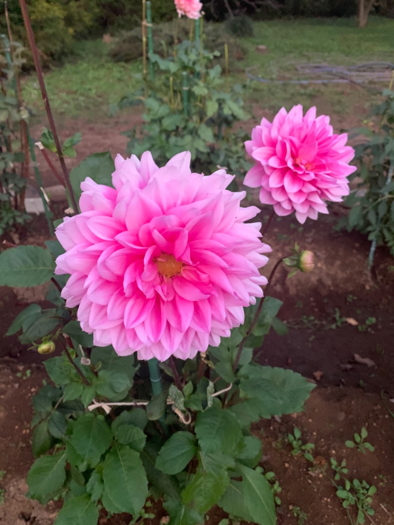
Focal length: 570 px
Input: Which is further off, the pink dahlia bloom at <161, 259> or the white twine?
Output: the white twine
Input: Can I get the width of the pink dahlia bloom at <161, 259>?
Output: approx. 20.3 cm
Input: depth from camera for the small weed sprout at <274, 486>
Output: approx. 85.7 cm
